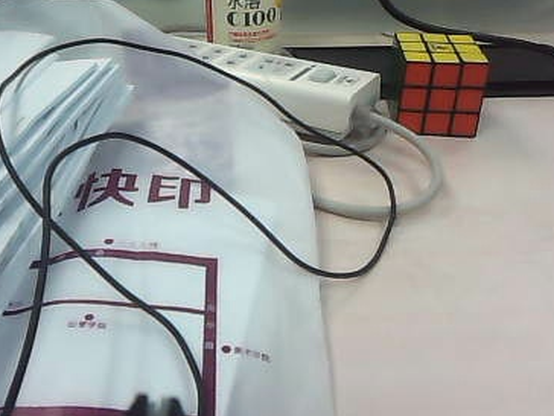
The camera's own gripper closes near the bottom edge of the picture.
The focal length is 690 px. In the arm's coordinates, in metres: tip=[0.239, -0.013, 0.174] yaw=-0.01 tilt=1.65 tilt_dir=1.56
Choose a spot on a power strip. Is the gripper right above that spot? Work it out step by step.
Power strip: pixel (297, 80)
Where the gripper would land: below the picture
Gap right in the picture: about 0.053 m
Gap up in the picture: about 0.380 m
Picture right, in the arm's axes = (cos(yaw), sin(yaw)) = (cos(-0.01), sin(-0.01)) = (1.000, -0.010)
Picture up, in the arm's axes = (-sin(yaw), cos(yaw)) = (0.010, 1.000)
Move = gap right * picture right + gap up * picture up = 0.053 * (1.000, -0.010) + 0.380 * (0.010, 1.000) = (0.057, 0.379) m
Target = tip + move = (0.239, -0.013) + (0.057, 0.379) = (0.296, 0.366) m
Length of the move = sqrt(0.057^2 + 0.379^2) = 0.383 m
Lined up (within 0.02 m)? 0.383 >= 0.02, so no
